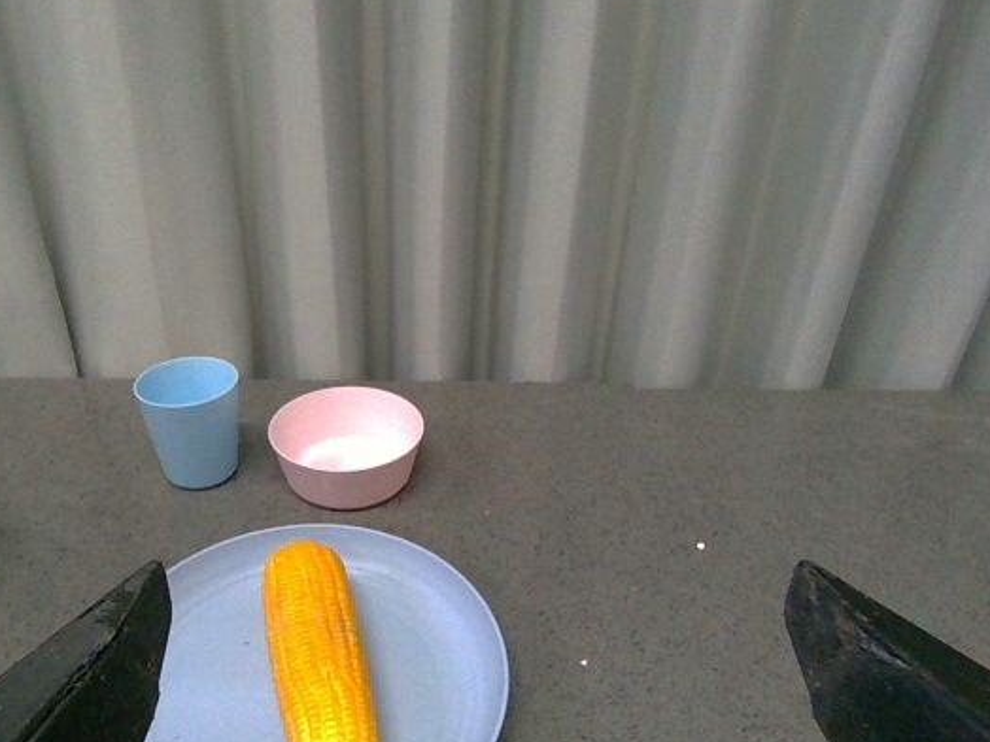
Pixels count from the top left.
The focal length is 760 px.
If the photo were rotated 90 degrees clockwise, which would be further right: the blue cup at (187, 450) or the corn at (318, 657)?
The blue cup
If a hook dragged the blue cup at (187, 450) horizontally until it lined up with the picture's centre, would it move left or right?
Right
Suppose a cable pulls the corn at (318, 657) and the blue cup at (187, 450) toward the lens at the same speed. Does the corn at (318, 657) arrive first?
Yes
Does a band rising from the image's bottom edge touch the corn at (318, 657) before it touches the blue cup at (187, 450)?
Yes
